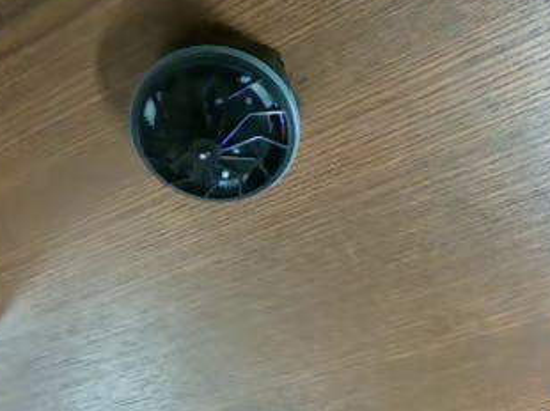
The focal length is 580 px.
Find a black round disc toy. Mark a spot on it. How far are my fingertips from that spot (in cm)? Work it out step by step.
Where the fingertips would meet: at (250, 345), depth ≈ 9.5 cm
Black round disc toy: at (215, 110), depth ≈ 17.0 cm
Forward = object depth - fingertip depth = 17.0 - 9.5 = 7.5 cm
Right of the fingertips ≈ -1.1 cm
Down from the fingertips ≈ -4.2 cm
Total distance = sqrt(forward^2 + right^2 + down^2) = sqrt(7.5^2 + (-1.1)^2 + (-4.2)^2) = 8.7 cm
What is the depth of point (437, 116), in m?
0.19
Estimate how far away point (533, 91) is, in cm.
18.2
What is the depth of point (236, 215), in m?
0.22
